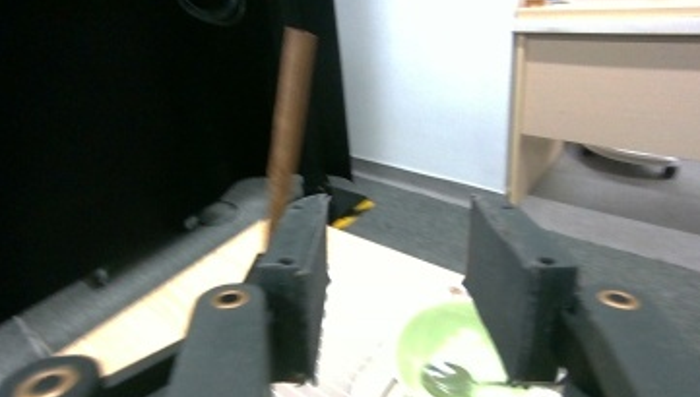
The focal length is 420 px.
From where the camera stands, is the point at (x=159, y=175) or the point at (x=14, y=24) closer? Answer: the point at (x=14, y=24)
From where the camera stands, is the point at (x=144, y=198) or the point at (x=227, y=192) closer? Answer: the point at (x=144, y=198)
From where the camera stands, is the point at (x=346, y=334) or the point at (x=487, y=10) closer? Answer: the point at (x=346, y=334)
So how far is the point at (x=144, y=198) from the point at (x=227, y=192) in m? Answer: Looks like 0.37 m.
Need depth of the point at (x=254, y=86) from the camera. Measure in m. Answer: The camera is 1.74 m from the point at (x=254, y=86).
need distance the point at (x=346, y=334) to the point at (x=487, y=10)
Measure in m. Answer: approx 1.25 m
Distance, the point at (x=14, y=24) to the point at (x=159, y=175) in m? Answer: Close to 0.62 m.
